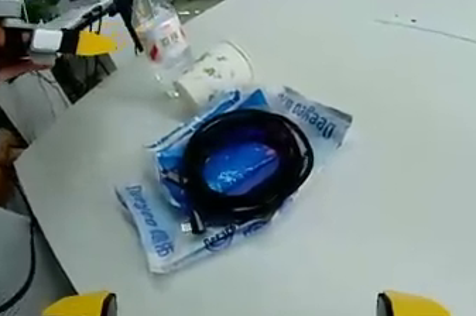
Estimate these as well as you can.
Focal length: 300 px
Range to the paper cup at pixel <222, 69>? Answer: The image puts the paper cup at pixel <222, 69> at a depth of 33.2 centimetres.
How long is the paper cup at pixel <222, 69> in actual size? Answer: The span of the paper cup at pixel <222, 69> along its longest direction is 9.1 centimetres.
